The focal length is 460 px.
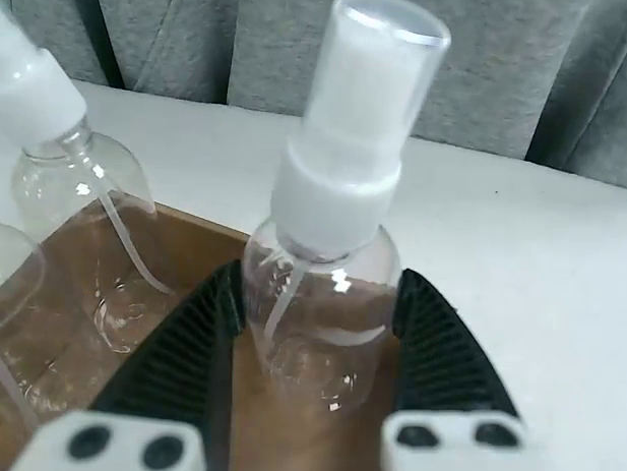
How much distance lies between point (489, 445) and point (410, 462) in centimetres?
1.3

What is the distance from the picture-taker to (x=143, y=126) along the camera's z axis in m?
0.336

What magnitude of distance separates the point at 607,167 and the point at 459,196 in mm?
111

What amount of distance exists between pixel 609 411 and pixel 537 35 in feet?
0.656

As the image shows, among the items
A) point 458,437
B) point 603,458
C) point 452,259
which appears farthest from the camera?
point 452,259

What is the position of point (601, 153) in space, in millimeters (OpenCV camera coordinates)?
(198, -57, 314)

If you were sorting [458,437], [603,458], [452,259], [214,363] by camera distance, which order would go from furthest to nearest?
1. [452,259]
2. [603,458]
3. [214,363]
4. [458,437]

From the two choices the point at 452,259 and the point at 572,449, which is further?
the point at 452,259

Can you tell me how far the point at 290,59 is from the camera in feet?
1.045

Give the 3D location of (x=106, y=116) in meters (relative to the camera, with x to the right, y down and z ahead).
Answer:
(-0.154, -0.088, 0.342)

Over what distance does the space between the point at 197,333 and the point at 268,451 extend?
0.353ft

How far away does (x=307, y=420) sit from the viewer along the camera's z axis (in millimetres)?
197

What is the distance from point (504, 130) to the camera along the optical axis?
0.312 m

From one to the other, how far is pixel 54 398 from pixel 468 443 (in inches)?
6.96

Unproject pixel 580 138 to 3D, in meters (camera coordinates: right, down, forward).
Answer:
(0.189, -0.068, 0.323)

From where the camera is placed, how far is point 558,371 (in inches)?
8.44

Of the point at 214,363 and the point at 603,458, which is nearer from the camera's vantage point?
the point at 214,363

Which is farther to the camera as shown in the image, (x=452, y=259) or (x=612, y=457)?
(x=452, y=259)

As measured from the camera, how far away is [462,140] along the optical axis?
1.064ft

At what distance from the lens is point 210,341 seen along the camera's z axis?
0.341ft

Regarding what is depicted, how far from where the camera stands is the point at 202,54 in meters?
0.345

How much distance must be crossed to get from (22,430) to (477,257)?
0.231 metres

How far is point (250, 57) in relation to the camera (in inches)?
12.84
